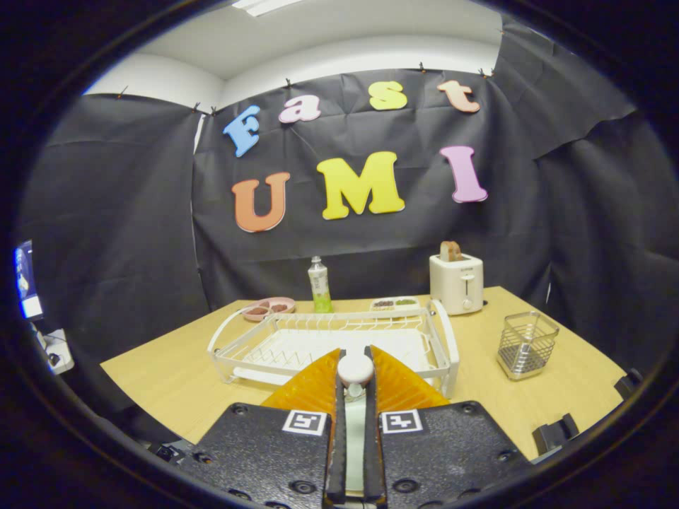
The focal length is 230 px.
Q: Please tell me the depth of the rack @ (x=329, y=343) as seen from the camera.
a. 18.6 in
b. 36.1 in
c. 4.9 in
d. 9.6 in
A: a.
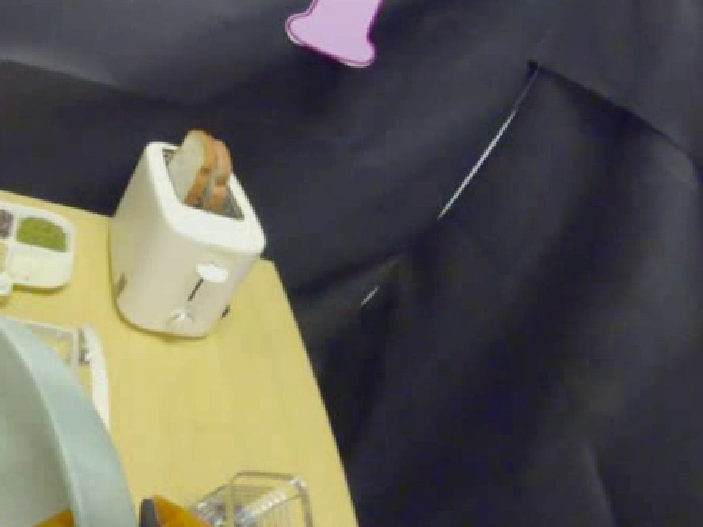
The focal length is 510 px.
Q: Please tell me the depth of the white toaster @ (x=184, y=241) as seen from the camera.
a. 31.4 in
b. 81.2 in
c. 19.5 in
d. 50.5 in
A: c.
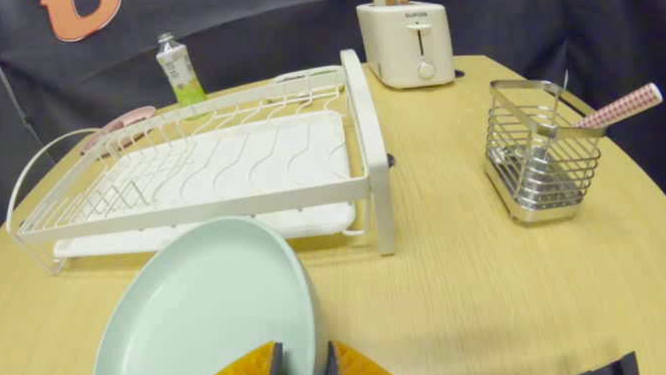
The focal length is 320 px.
Q: Please tell me the depth of the spot at pixel (x=398, y=45) as seen from the camera.
a. 10.1 in
b. 17.7 in
c. 31.2 in
A: b.
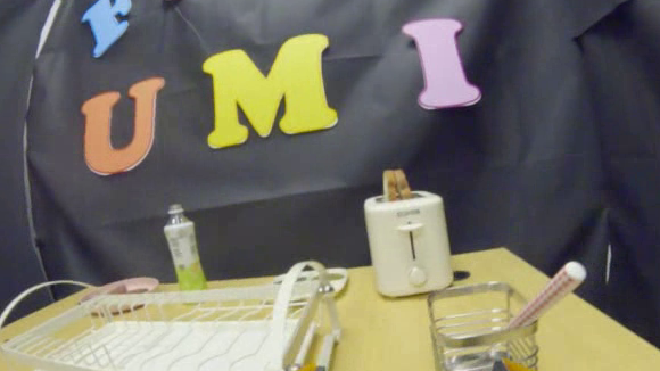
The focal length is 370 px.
Q: Please tell me the depth of the spoon @ (x=549, y=294) as seen from the camera.
a. 6.3 in
b. 28.0 in
c. 13.3 in
A: a.
